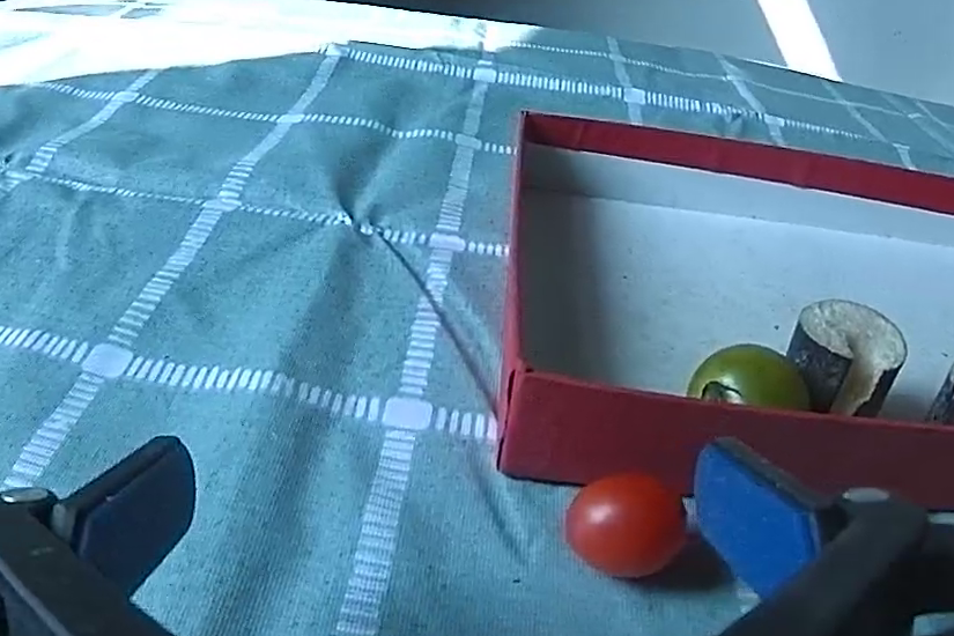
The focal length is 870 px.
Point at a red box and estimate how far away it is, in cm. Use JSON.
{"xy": [655, 250], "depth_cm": 32.5}
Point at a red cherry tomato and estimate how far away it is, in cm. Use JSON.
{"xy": [622, 526], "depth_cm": 17.6}
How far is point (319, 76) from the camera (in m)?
0.469
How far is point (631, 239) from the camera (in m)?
0.331
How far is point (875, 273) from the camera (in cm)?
32.6
